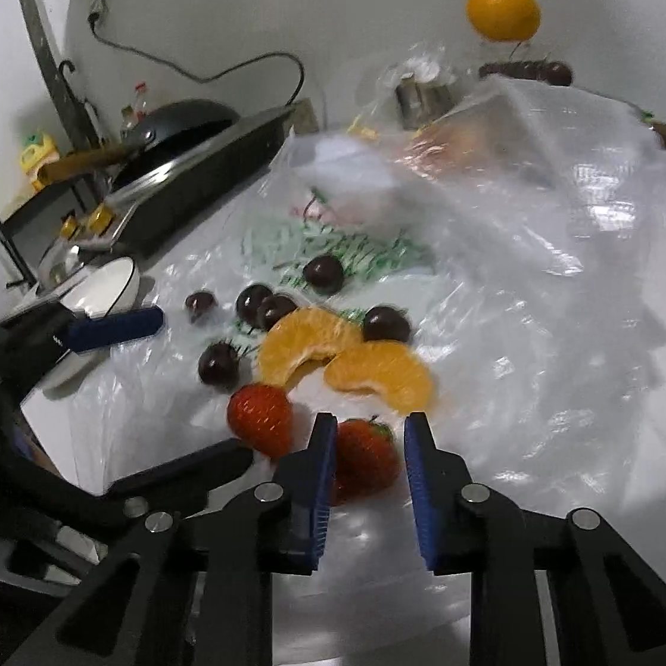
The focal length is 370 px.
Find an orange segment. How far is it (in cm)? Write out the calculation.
Location: (386, 368)
Endpoints: (375, 391), (393, 341)
Size in pixels = sqrt((393 - 375)^2 + (391 - 341)^2) = 53 px
Actual size ≈ 2.5 cm
Distance from the camera = focal length * actual size / size in pixels = 370 * 2.5 / 53 = 17.5 cm
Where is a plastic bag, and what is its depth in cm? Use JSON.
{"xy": [512, 249], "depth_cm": 15.4}
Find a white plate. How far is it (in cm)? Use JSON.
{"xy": [108, 290], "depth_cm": 35.7}
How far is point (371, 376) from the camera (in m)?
0.170
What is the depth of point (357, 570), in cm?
11.7
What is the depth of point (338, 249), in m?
0.277
